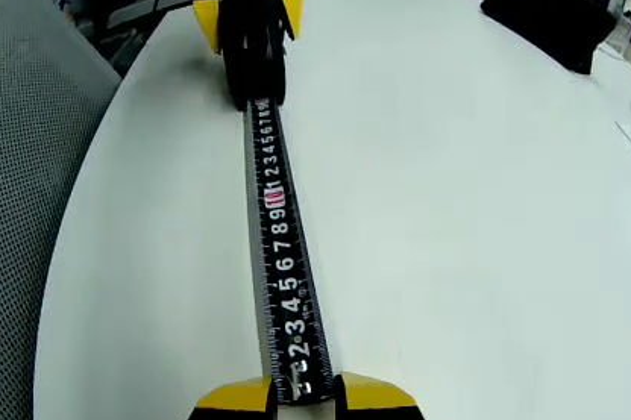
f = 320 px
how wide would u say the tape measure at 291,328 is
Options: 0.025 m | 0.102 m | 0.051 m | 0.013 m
0.025 m

